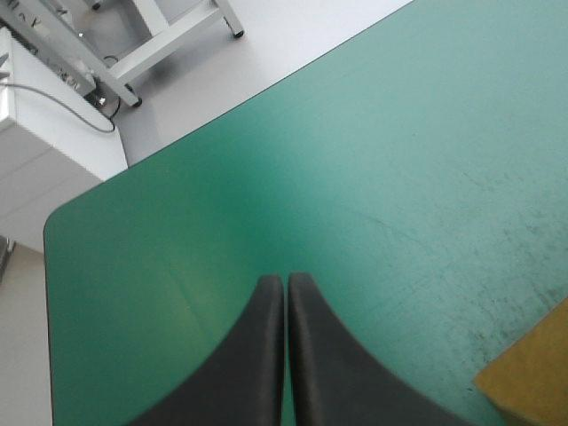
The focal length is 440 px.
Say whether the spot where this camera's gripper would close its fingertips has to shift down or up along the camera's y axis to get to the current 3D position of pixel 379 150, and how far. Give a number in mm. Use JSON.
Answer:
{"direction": "up", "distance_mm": 77}

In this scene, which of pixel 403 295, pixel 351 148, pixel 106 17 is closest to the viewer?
pixel 403 295

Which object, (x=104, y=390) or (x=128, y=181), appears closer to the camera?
(x=104, y=390)

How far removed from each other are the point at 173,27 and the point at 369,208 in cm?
157.3

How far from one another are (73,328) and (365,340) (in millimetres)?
347

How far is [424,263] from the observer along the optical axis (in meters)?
0.416

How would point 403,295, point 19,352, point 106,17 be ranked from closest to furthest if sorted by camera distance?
point 403,295 → point 19,352 → point 106,17

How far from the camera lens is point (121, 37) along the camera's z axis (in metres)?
2.177

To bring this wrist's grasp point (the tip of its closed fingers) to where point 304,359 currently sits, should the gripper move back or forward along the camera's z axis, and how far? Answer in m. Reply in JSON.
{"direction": "back", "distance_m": 0.043}

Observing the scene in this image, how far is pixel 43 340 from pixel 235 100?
41.98 inches

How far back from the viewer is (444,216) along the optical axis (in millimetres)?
431

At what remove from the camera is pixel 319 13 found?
1720 mm

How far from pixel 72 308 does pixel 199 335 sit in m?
0.187

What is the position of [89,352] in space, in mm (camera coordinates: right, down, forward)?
(-216, 183, 502)

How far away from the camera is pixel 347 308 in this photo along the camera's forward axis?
42.1 cm

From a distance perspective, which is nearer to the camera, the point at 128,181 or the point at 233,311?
the point at 233,311

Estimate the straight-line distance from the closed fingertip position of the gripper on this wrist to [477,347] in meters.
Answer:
0.313

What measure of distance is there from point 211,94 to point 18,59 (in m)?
0.650

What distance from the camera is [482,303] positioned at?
0.382 m

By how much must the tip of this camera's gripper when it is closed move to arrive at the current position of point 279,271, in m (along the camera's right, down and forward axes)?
(-0.003, 0.054, 0.346)

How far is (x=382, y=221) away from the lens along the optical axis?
0.451 meters

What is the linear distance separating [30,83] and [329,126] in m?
1.136

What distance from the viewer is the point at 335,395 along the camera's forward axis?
0.065m

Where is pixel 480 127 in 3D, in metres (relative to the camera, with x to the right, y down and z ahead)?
(0.210, -0.067, 0.463)

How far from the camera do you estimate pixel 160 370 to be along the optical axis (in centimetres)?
46.0

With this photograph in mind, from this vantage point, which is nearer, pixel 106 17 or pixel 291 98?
pixel 291 98

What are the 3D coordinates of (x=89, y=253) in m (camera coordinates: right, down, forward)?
(-0.249, 0.081, 0.575)
